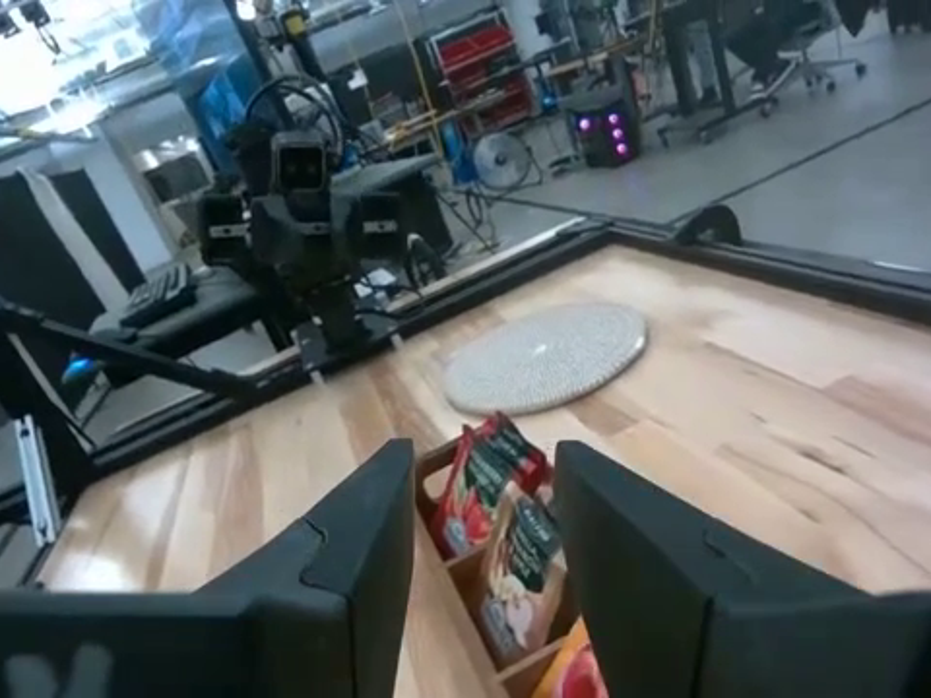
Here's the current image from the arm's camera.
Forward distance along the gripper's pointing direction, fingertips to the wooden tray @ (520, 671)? 9.3 cm
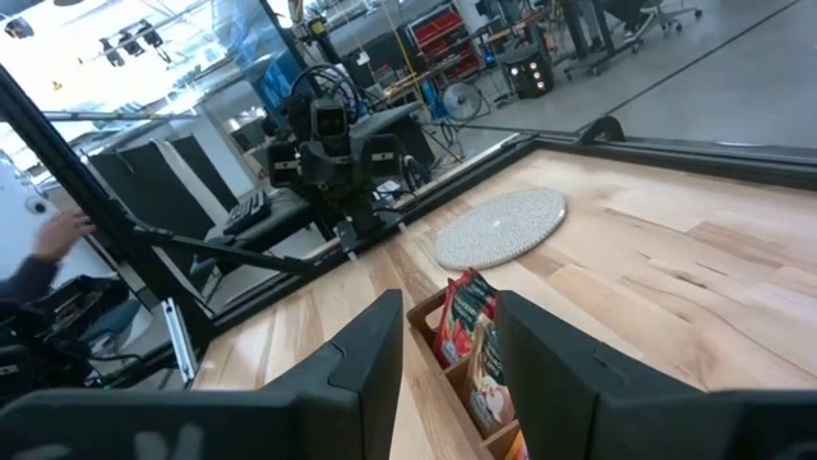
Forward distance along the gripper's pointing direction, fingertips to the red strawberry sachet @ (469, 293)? 22.3 cm
